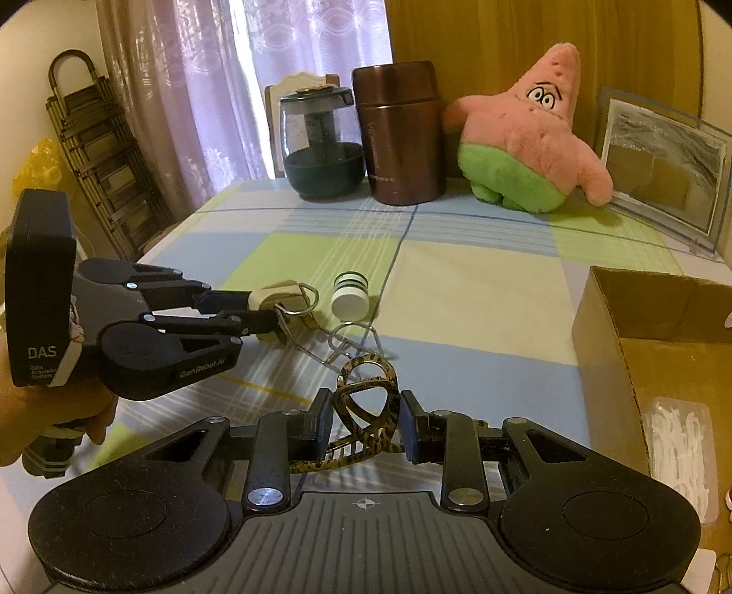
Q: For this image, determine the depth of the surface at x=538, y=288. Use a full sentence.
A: The range from the camera to the surface at x=538, y=288 is 11.1 in.
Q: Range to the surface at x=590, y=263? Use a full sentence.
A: The distance between the lens and the surface at x=590, y=263 is 11.7 in.
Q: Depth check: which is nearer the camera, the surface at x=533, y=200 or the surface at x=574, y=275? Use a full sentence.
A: The surface at x=533, y=200 and the surface at x=574, y=275 differ in depth, and the closer of them is the surface at x=574, y=275.
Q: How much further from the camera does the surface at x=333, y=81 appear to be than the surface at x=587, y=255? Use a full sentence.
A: The depth gap between the surface at x=587, y=255 and the farther surface at x=333, y=81 is 23.8 in.
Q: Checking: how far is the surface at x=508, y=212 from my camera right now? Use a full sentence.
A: The estimated depth of the surface at x=508, y=212 from the camera is 15.3 in.
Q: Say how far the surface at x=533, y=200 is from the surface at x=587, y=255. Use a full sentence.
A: A straight line from the surface at x=533, y=200 to the surface at x=587, y=255 would be 3.7 in long.
